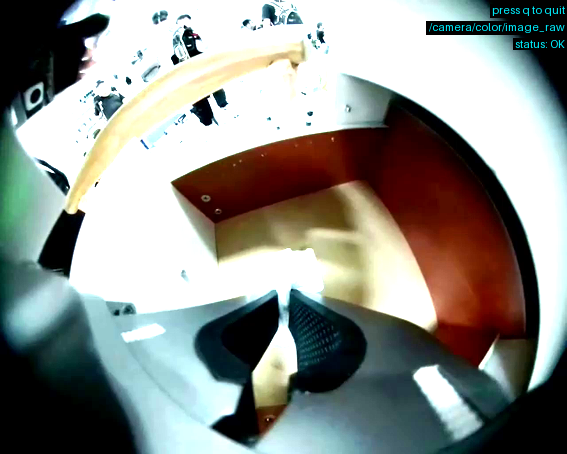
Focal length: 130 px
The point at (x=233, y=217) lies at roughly 20.4 centimetres from the camera.
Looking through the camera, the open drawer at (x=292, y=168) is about 15.9 centimetres away.
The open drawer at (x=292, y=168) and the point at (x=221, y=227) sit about 13.8 centimetres from each other.
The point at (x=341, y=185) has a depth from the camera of 20.5 centimetres.
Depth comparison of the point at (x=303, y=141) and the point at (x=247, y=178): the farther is the point at (x=247, y=178).
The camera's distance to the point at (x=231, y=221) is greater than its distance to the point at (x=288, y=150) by 6.7 centimetres.
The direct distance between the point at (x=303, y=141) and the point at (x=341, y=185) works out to 10.6 centimetres.
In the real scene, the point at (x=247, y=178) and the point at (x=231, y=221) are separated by 8.0 centimetres, point to point.
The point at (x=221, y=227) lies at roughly 20.0 centimetres from the camera.
